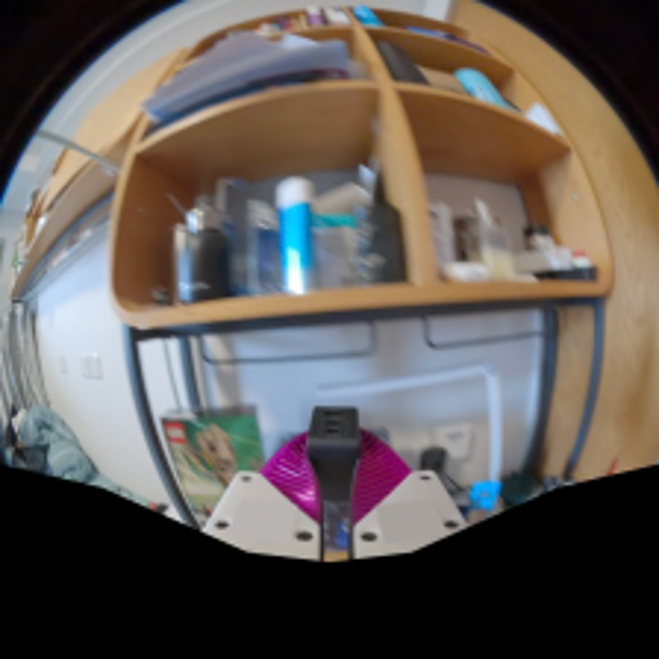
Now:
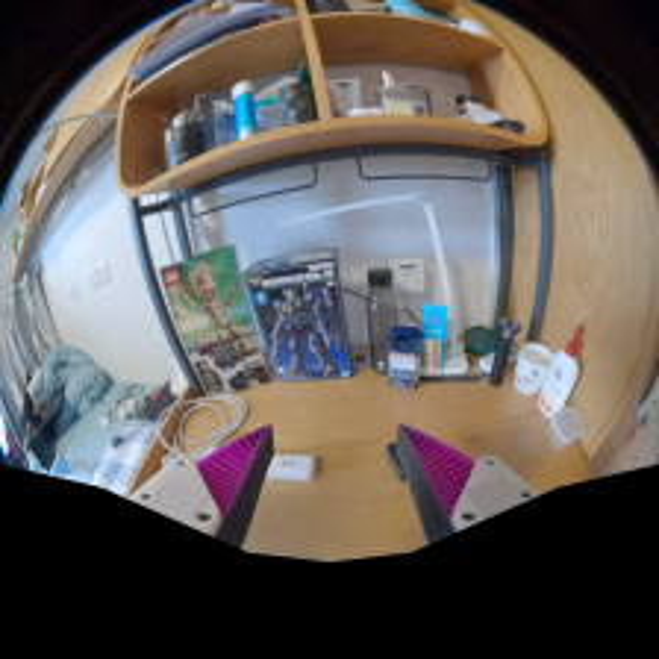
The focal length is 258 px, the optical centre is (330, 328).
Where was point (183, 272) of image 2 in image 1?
[191, 431]
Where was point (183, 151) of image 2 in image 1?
[201, 279]
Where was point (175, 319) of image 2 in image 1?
[177, 476]
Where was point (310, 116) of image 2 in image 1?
[396, 272]
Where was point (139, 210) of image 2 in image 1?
[135, 333]
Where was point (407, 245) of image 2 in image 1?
[453, 408]
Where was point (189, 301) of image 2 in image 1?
[197, 465]
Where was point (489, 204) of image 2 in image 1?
[534, 349]
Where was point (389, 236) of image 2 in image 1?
[435, 400]
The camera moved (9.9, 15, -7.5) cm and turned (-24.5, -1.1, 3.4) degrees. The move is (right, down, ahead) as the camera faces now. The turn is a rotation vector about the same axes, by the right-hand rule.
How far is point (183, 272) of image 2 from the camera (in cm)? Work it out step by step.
Match in image 1: (191, 431)
Lens distortion: too large to triangulate
Depth ~ 51.0 cm
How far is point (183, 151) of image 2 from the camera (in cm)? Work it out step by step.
Match in image 1: (201, 279)
Lens distortion: too large to triangulate
Depth ~ 31.7 cm
